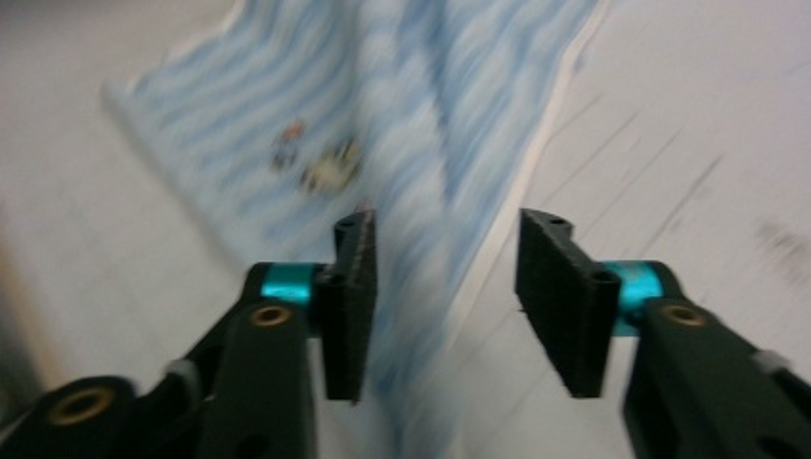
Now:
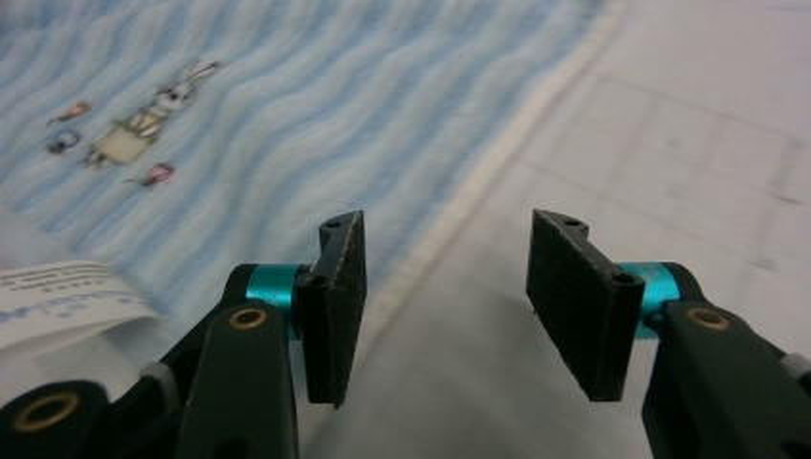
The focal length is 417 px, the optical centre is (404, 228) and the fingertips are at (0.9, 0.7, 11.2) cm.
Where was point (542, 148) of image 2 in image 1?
[543, 156]
